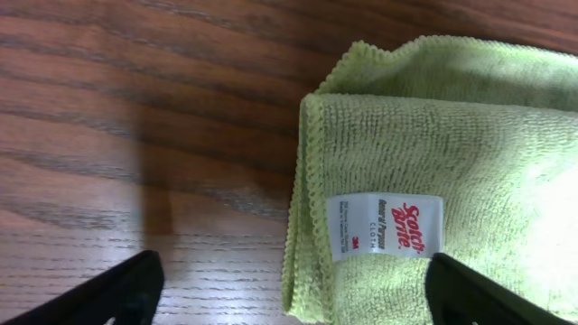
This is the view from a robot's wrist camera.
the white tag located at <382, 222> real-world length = 3.8 centimeters
